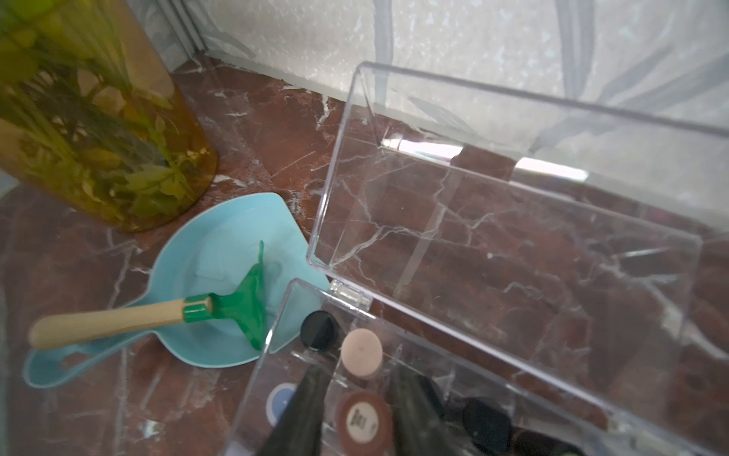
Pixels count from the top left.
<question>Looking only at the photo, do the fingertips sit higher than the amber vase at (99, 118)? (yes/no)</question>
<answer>no</answer>
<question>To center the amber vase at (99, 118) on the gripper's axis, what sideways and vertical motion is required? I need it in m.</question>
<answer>0.215 m left, 0.070 m up</answer>
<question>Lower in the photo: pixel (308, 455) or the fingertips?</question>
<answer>pixel (308, 455)</answer>
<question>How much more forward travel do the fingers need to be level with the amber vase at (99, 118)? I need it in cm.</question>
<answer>16.5 cm</answer>
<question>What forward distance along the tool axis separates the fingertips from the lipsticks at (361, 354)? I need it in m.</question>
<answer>0.016 m</answer>
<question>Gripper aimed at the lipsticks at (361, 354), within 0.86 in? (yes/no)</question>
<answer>yes</answer>
